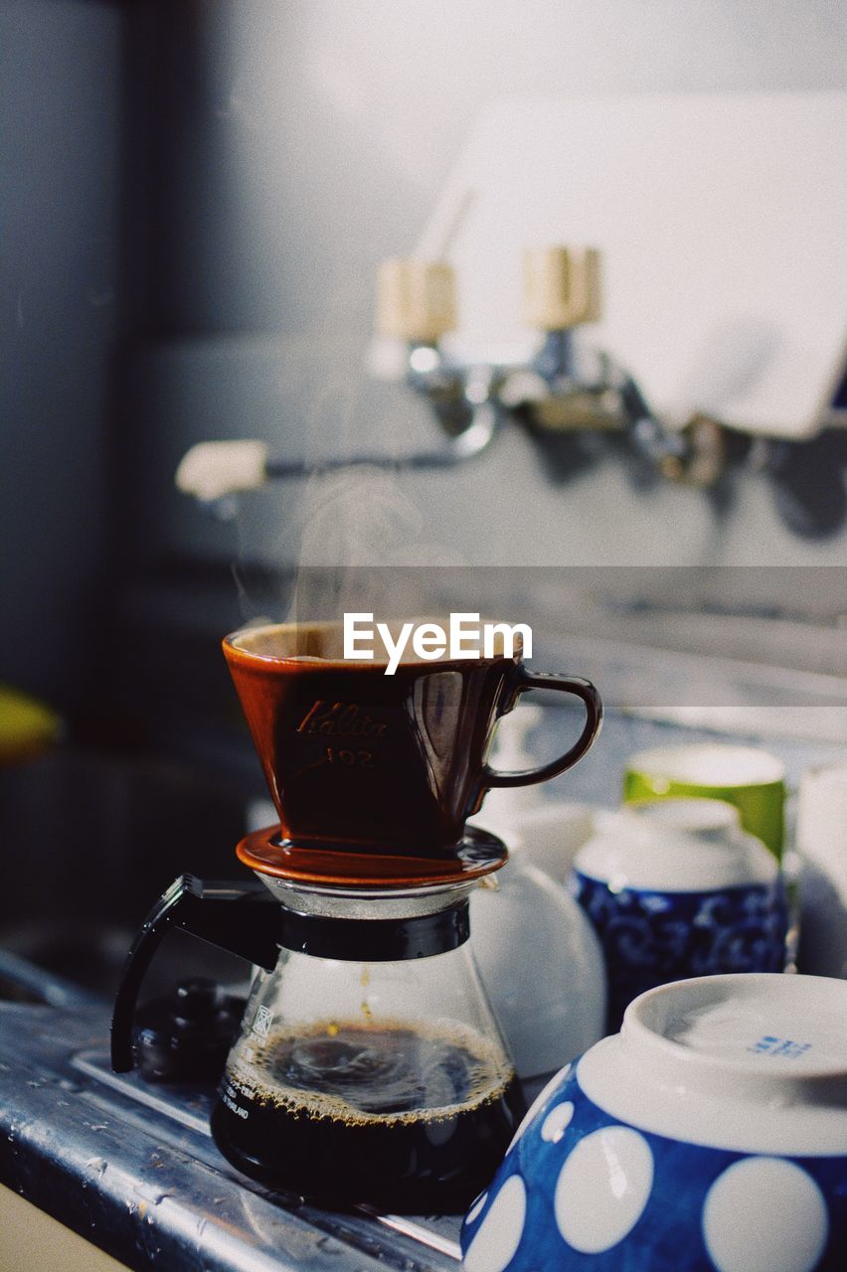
Distance, the chrome faucet at (540, 380) to the green and white cup at (715, 782)?
1) 53 cm
2) 498 cm
3) 112 cm
4) 236 cm

1) 53 cm

what is distance of the chrome faucet at (540, 380) to the camera
1) 394 cm
2) 198 cm
3) 279 cm
4) 140 cm

4) 140 cm

What's the range from the camera to the green and white cup at (715, 782)?
1) 61 cm
2) 94 cm
3) 39 cm
4) 26 cm

2) 94 cm

